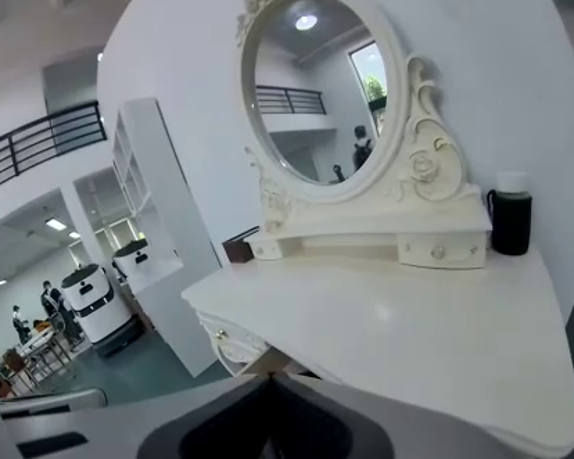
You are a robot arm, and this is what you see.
In this image, the depth of the spot at pixel column 151, row 393 is roughly 1.083 meters.
From the lens, the spot at pixel column 354, row 232 is about 0.476 meters away.
The spot at pixel column 144, row 187 is at a depth of 1.310 meters.
Measured point to point, the spot at pixel column 455, row 327 and the spot at pixel column 305, row 272 are 0.370 meters apart.
